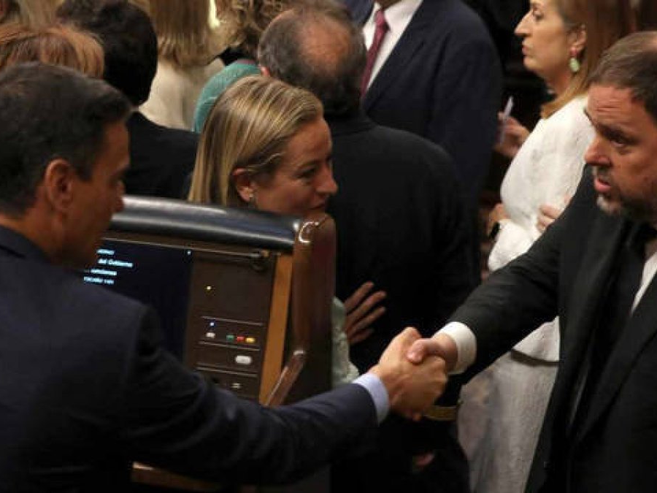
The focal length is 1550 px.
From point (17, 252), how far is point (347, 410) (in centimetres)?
70

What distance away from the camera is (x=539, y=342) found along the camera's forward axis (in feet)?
14.3

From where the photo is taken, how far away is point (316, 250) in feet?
9.78

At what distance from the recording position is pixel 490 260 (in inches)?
176

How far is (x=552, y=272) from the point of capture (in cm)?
354

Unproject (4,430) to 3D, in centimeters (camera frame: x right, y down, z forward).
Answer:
(-50, 28, 238)

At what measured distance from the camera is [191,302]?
308 cm

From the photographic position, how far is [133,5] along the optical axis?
4.34 metres

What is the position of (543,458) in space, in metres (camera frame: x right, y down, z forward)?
(0.46, 0.45, 3.31)

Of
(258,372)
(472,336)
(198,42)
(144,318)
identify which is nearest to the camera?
(144,318)

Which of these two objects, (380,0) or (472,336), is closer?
(472,336)

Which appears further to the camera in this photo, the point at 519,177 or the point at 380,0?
the point at 380,0

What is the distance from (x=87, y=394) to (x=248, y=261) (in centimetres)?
71

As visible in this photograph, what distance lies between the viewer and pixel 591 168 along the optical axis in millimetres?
3343

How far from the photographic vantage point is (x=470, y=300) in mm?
3598

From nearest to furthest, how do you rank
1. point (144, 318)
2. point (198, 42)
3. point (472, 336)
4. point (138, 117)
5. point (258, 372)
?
point (144, 318) → point (258, 372) → point (472, 336) → point (138, 117) → point (198, 42)

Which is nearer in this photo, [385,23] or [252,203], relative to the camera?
[252,203]

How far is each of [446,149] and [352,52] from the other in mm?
1221

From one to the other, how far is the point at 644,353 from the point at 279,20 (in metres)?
1.47

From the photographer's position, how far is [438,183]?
12.7 ft

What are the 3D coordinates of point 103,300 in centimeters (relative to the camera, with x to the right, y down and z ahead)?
(-35, 8, 243)

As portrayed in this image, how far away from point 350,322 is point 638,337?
93 centimetres

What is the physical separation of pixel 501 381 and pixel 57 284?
7.41ft
